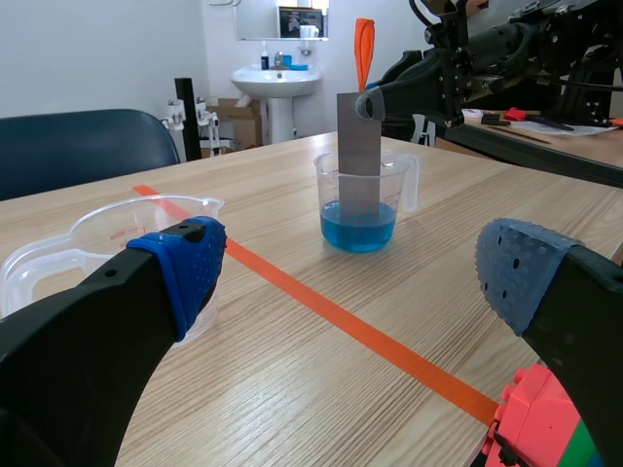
[request] Find the distance between pixel (407, 109) and the camera. I need it in cm.
[reply] Approximately 34 centimeters.
[request] Say how far pixel (338, 52) is from pixel (558, 47). I need it in cm.
[reply] That's roughly 247 centimeters.
[request] Let me check the distance from pixel (252, 89) to pixel (317, 73). I need it in cm.
[reply] About 47 centimeters apart.
[request] Who's closer to the camera, pixel (558, 47) or pixel (338, 52)?
[reply] Going with pixel (558, 47).
[request] How far off is pixel (252, 89) from whoever took this picture in cm?
[reply] Around 234 centimeters.
